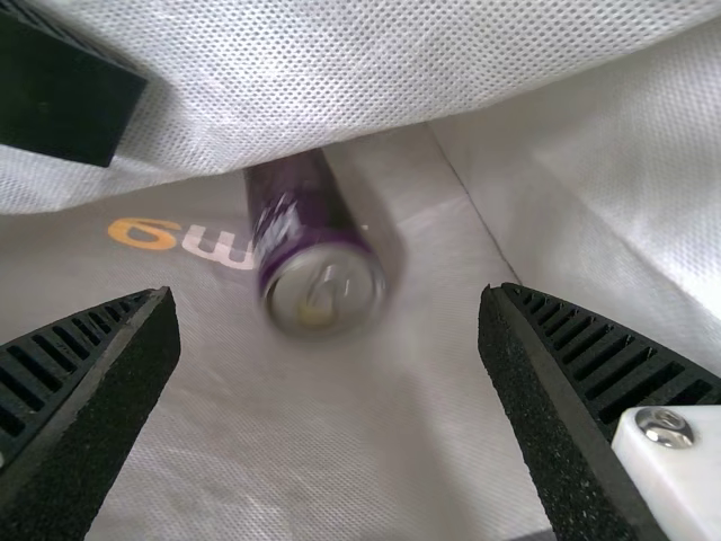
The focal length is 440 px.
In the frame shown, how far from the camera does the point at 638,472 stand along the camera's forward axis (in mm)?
59

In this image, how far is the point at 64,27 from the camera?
0.294 ft

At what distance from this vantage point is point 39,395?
73 millimetres

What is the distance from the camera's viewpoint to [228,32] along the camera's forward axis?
3.48 inches

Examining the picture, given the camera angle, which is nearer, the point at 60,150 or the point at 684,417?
the point at 684,417

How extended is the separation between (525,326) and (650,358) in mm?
23

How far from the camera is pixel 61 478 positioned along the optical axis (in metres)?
0.066

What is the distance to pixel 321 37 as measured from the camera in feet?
0.291

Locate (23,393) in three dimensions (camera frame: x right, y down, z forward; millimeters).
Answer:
(-57, 21, 74)

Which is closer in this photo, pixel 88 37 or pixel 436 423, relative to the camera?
pixel 88 37

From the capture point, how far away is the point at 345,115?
0.329ft

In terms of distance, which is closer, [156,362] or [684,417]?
[684,417]

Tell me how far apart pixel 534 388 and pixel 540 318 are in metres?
0.020

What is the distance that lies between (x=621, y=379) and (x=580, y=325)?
0.056 ft

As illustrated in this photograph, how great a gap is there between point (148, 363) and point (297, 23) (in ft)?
0.257

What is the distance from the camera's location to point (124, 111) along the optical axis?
94mm

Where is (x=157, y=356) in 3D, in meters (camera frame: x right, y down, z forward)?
(-0.048, 0.020, 0.103)
